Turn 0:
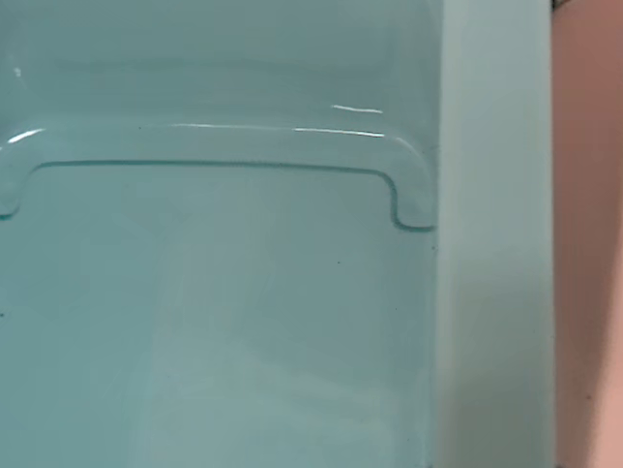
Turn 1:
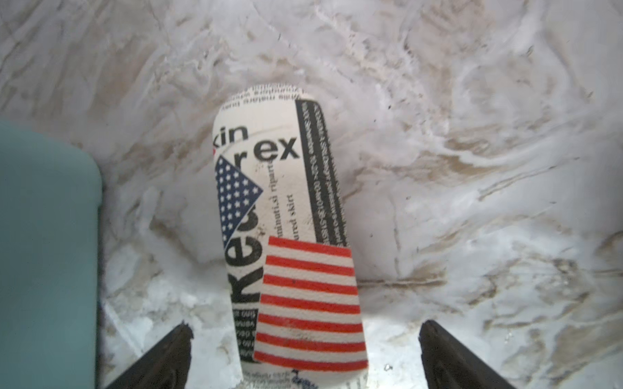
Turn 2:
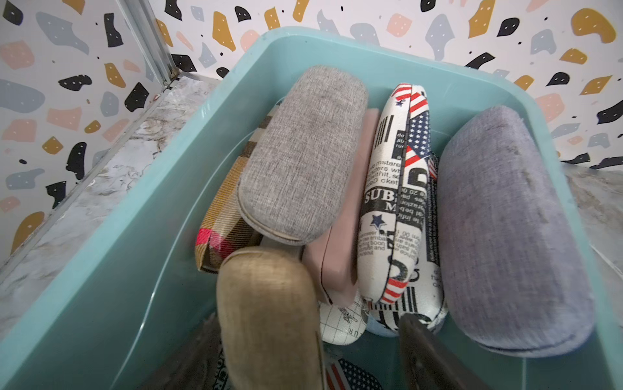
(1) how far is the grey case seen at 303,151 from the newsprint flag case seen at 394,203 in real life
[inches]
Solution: It's about 2.4 inches.
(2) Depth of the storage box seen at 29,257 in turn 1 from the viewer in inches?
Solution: It's 4.1 inches away.
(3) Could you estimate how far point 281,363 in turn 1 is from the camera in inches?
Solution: Point 281,363 in turn 1 sits about 3.8 inches away.
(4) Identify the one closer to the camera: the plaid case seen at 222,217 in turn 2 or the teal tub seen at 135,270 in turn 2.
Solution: The teal tub sits closer.
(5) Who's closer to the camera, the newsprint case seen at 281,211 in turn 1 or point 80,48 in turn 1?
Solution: The newsprint case seen at 281,211 in turn 1 is nearer.
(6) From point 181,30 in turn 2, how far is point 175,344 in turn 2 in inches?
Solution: Estimated: 18.4 inches.
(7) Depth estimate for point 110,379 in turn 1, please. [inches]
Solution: Maybe 5.5 inches.
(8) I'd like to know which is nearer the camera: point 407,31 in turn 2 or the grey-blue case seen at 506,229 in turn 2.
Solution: Going with the grey-blue case seen at 506,229 in turn 2.
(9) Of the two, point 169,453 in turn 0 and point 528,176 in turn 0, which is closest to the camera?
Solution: Going with point 528,176 in turn 0.
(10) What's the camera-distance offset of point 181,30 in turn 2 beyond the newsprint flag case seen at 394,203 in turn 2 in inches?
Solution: Point 181,30 in turn 2 is farther by 10.3 inches.
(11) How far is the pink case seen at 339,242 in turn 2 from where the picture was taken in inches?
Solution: It's roughly 5.4 inches from the lens.
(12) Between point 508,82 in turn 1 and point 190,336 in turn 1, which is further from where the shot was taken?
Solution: It would be point 508,82 in turn 1.
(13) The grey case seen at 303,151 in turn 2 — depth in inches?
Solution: Approximately 5.0 inches.
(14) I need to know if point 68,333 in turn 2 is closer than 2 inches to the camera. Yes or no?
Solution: no
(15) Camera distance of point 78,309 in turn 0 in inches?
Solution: About 10.5 inches.
